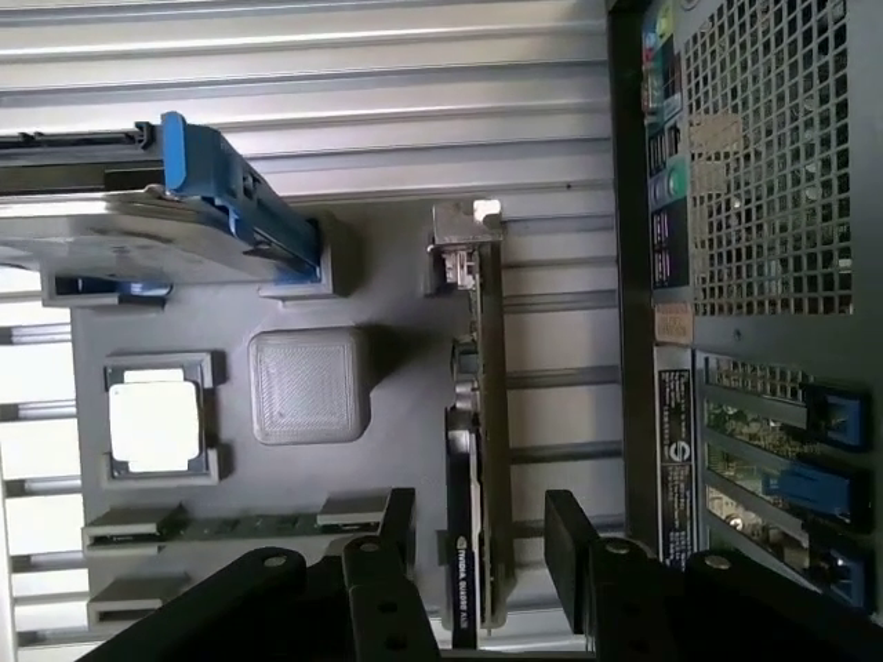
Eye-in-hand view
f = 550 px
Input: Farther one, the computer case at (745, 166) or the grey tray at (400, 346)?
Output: grey tray
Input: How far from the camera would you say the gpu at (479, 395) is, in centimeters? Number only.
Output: 19.9
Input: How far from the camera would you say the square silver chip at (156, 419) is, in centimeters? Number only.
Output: 26.1
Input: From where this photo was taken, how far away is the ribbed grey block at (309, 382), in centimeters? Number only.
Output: 13.5
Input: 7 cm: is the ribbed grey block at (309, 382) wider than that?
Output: no
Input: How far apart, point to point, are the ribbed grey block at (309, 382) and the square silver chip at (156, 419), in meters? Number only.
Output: 0.166
